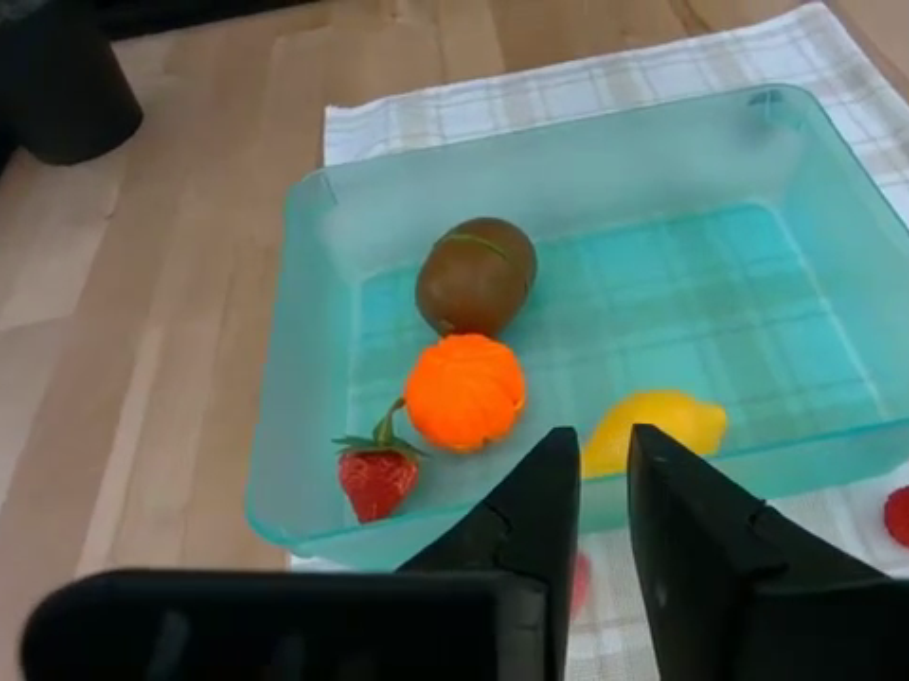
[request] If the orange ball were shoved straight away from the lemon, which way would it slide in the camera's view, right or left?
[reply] Left.
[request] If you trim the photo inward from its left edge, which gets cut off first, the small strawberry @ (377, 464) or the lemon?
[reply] The small strawberry.
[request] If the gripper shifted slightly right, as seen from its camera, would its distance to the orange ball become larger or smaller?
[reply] Larger.
